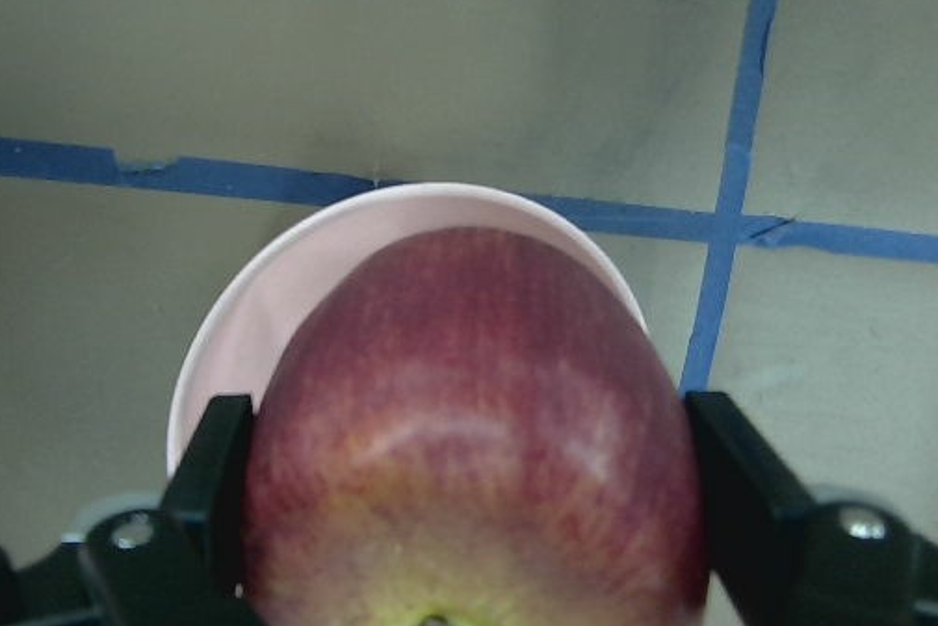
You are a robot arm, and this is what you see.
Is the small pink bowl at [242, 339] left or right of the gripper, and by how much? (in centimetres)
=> Left 4.8 centimetres
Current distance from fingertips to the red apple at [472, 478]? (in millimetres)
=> 46 millimetres
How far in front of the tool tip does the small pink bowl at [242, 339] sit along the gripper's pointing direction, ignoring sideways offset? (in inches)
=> 1.3 inches
